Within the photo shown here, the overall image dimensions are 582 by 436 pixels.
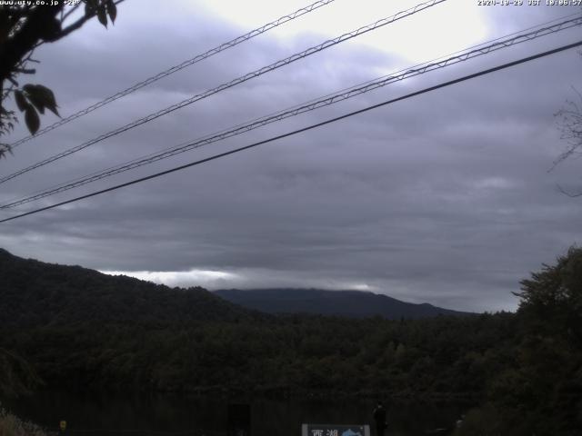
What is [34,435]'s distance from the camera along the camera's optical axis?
14344 millimetres

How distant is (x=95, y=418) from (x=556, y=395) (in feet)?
104

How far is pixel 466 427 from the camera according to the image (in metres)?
26.4

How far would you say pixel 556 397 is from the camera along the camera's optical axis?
68.2ft

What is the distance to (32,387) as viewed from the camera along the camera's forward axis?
10328mm

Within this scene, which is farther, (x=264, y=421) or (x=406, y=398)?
(x=406, y=398)

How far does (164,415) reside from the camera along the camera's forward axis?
48969 mm

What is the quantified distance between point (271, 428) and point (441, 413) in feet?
65.2

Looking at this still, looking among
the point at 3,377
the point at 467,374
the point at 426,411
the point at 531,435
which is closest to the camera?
the point at 3,377

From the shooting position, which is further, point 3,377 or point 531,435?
point 531,435

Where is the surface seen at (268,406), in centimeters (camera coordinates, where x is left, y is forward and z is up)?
(191, 6381, -1618)

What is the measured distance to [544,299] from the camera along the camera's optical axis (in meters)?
23.7

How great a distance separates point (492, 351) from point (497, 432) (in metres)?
44.1

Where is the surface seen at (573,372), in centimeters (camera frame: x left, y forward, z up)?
(-800, 2108, -439)

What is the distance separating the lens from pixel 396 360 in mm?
76562

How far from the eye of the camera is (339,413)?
52.9 meters

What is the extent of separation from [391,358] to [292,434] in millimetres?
44646

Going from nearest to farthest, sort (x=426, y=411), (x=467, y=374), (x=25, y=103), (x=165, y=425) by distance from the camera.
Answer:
(x=25, y=103) < (x=165, y=425) < (x=426, y=411) < (x=467, y=374)

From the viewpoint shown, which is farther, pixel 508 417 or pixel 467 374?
pixel 467 374

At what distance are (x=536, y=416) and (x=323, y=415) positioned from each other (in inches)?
1197

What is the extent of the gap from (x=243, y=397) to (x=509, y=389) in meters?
56.3

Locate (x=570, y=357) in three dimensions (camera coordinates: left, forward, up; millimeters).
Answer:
(-8040, 21391, -4013)

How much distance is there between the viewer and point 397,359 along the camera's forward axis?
76438mm
